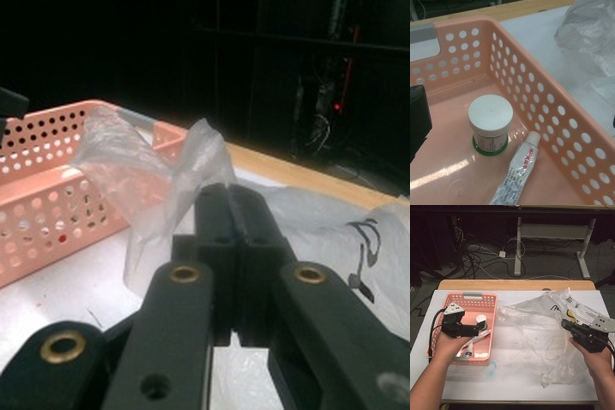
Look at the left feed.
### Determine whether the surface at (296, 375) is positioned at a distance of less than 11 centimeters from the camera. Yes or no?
yes

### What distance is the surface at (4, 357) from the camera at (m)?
0.259 meters from the camera.

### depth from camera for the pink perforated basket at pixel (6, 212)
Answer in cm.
Around 29.2 centimeters.

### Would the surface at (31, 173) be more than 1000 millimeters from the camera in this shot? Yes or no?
no

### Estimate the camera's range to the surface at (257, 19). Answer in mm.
Roughly 1448 millimeters from the viewpoint.

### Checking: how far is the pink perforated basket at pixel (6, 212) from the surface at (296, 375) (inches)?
~11.2 inches

